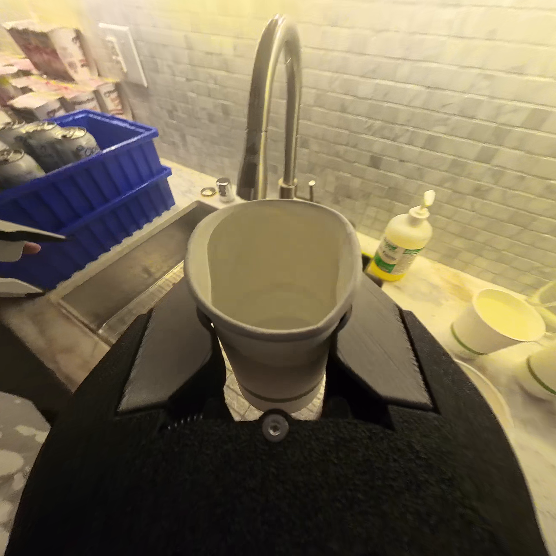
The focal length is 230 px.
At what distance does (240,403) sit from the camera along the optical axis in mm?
513

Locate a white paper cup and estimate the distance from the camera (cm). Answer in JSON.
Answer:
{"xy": [270, 270], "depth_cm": 15.9}

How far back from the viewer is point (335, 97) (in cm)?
44.4

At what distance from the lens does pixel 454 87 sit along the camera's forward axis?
0.35 m

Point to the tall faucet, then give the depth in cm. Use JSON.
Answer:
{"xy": [259, 104], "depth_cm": 27.4}

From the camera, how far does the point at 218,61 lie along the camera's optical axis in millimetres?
520

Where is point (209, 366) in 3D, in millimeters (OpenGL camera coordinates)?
(-20, -26, -69)

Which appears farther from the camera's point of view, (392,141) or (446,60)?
(392,141)

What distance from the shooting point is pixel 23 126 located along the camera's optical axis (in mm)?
465

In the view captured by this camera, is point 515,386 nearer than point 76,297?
Yes

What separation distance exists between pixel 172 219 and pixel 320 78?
482 millimetres

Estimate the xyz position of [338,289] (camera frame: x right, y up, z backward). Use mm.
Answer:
(30, -6, -115)

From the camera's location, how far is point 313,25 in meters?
0.39

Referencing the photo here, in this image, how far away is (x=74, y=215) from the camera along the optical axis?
466 millimetres

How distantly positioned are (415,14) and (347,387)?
509 mm

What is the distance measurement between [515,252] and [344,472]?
61.4 cm

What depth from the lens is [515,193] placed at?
395mm

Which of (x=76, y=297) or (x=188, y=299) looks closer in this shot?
(x=188, y=299)

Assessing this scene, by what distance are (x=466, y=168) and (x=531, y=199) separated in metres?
0.11
